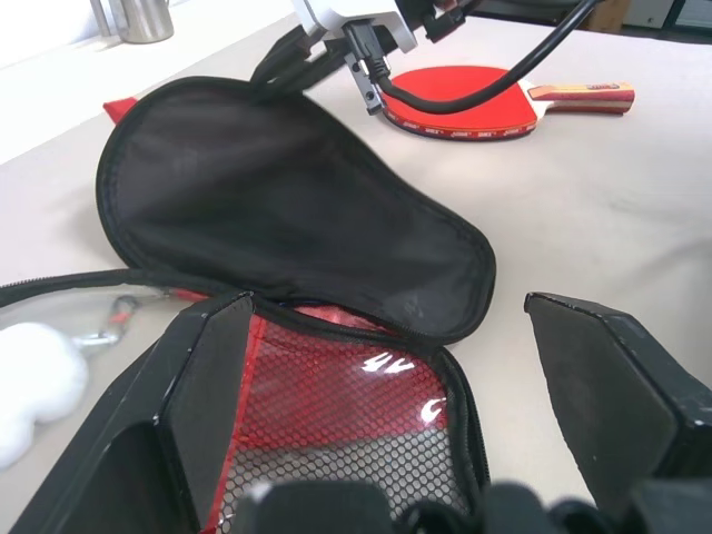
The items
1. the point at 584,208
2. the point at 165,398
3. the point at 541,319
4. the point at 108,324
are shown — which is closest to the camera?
the point at 165,398

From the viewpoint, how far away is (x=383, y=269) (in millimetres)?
277

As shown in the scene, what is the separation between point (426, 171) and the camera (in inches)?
14.63

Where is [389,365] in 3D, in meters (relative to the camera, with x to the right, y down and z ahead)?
(0.020, 0.047, 0.223)

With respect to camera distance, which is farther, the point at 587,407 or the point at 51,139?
the point at 51,139

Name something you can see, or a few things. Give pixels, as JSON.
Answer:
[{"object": "table tennis paddle", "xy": [490, 118]}]

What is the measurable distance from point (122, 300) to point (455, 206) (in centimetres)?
23.9

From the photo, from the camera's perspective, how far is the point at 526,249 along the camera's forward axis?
0.300 meters

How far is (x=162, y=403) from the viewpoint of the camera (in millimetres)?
60

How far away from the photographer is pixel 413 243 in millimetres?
295

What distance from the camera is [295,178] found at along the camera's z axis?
0.302 meters

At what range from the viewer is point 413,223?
11.98 inches

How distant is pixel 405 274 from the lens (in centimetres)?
27.6

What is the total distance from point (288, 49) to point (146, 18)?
0.467 meters

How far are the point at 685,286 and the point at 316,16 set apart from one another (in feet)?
0.904

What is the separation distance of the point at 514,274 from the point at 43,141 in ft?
1.480

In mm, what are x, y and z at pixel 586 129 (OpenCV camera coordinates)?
(234, -143, 423)

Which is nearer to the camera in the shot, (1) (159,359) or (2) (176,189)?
(1) (159,359)
